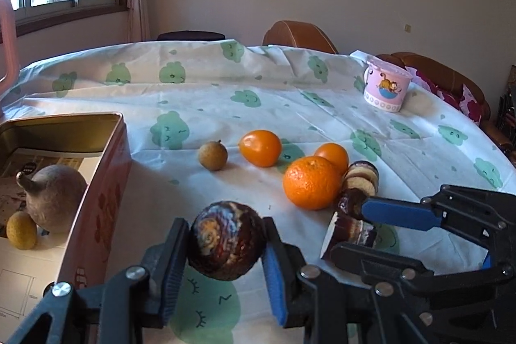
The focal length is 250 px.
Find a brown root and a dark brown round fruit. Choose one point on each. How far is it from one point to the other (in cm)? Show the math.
Brown root: at (54, 197), depth ≈ 12.9 cm
Dark brown round fruit: at (226, 240), depth ≈ 9.5 cm
Difference across the image ≈ 10.6 cm
Depth difference = 12.9 - 9.5 = 3.4 cm
Straight-line distance = √(difference across the image² + depth difference²) = √(10.6² + 3.4²) = 11.1 cm
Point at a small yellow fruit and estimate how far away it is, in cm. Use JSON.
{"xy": [21, 230], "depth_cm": 12.2}
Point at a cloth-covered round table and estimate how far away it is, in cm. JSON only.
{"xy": [230, 94], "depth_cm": 38.1}
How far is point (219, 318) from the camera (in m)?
0.12
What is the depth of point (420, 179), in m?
0.23
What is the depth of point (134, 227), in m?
0.17
